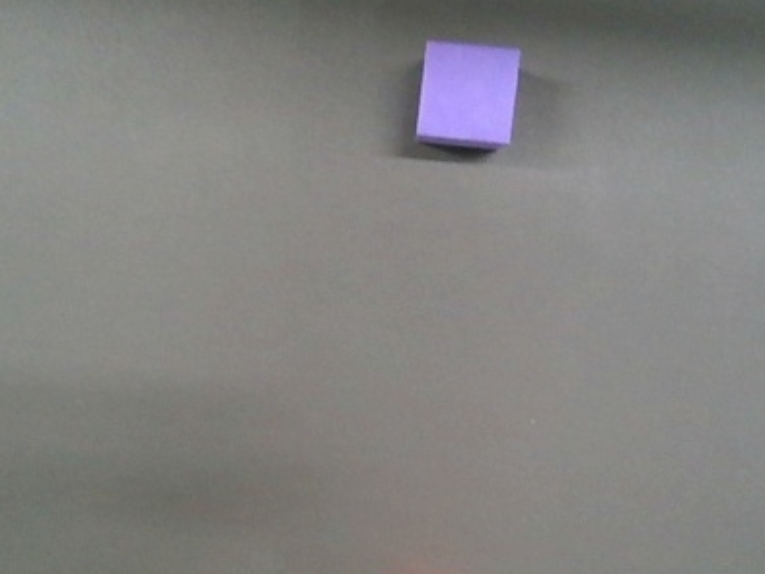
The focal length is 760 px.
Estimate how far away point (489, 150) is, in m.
0.556
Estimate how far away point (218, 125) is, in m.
0.560
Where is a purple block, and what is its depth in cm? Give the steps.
Location: (468, 106)
Endpoints: (463, 145), (473, 46)
Size in pixels = √((473 − 463)² + (145 − 46)²) = 100 px
Real size ≈ 6.3 cm
Distance = focal length × real size / size in pixels = 760 × 6.3 / 100 = 47.9 cm
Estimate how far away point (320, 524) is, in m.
0.609
